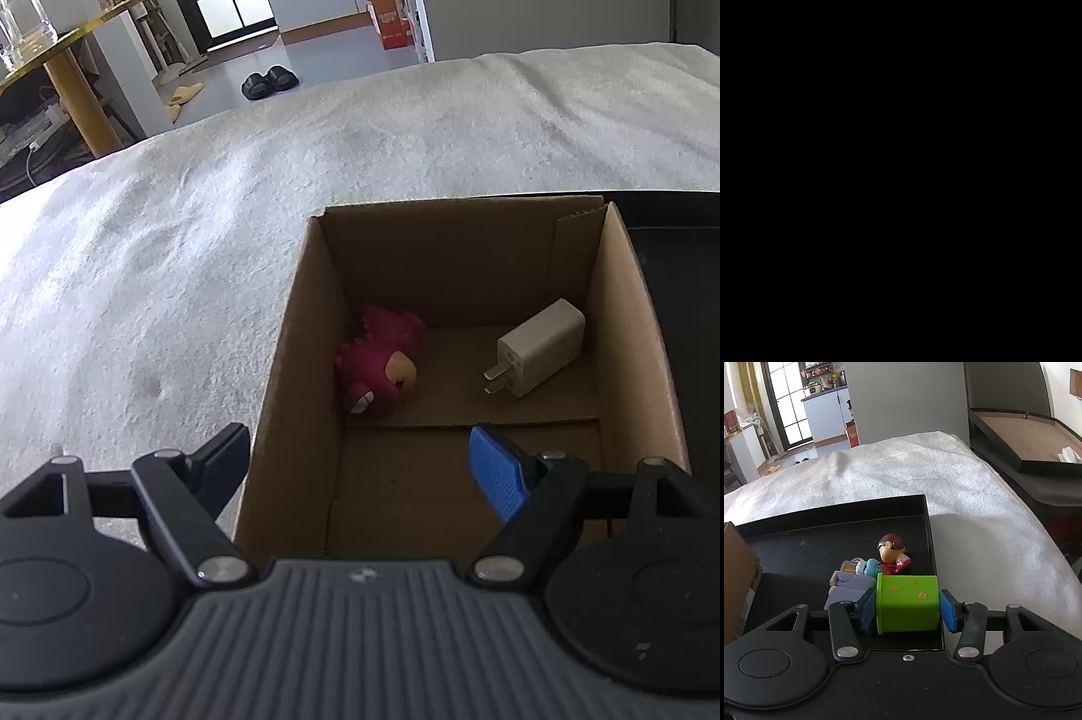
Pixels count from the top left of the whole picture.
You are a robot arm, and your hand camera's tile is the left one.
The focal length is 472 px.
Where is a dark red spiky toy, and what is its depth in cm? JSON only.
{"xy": [380, 362], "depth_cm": 23.6}
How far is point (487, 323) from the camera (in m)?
0.27
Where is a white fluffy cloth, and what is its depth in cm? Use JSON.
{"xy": [115, 252], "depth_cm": 48.8}
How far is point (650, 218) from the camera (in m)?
0.30
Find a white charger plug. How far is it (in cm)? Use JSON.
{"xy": [538, 346], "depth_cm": 22.4}
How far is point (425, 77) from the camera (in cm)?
57.8
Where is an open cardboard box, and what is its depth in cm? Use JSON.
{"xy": [641, 302], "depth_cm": 16.5}
